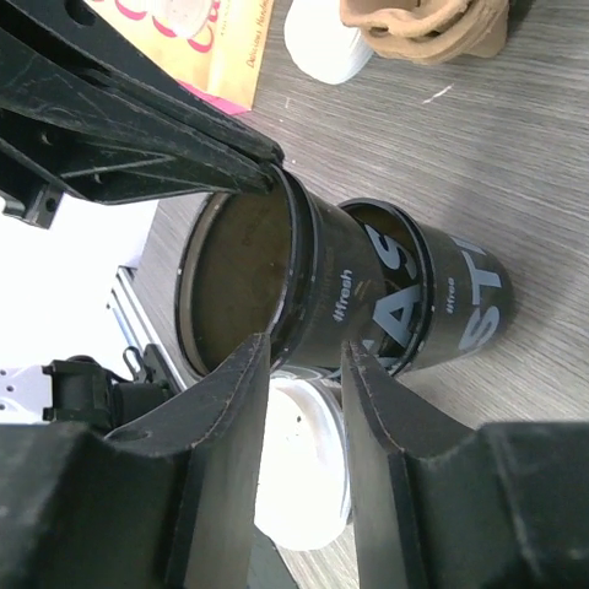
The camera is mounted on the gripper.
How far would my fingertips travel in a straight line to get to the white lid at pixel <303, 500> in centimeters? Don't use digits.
twelve centimetres
